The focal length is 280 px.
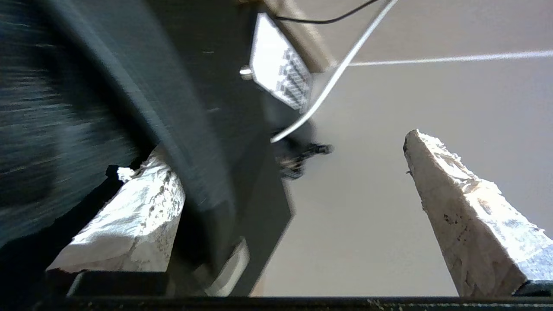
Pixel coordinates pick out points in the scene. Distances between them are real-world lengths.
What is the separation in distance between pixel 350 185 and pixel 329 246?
0.10 m

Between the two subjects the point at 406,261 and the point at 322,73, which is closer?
the point at 406,261

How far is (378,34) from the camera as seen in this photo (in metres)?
0.41

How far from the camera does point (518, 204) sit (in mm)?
345

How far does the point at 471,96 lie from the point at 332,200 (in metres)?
0.25

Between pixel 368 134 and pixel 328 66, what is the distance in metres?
0.14

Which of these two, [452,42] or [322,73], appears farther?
[322,73]

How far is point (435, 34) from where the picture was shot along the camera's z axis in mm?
389

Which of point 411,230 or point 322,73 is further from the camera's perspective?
point 322,73

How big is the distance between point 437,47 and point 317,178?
0.882ft

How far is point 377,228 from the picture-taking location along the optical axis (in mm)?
420

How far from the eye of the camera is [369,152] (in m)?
0.44

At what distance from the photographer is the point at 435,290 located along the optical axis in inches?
14.81

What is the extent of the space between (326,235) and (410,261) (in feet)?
0.41

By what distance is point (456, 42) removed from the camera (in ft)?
1.29

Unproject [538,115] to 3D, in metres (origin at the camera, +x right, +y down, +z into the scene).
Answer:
(0.337, -0.054, 0.355)

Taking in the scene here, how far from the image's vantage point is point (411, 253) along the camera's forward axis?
0.40m

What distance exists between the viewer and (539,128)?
1.145ft

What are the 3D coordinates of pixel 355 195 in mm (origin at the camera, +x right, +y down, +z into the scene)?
(124, 60, 442)

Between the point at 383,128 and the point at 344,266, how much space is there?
0.23 metres

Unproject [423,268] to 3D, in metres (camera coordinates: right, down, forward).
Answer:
(0.205, 0.155, 0.386)
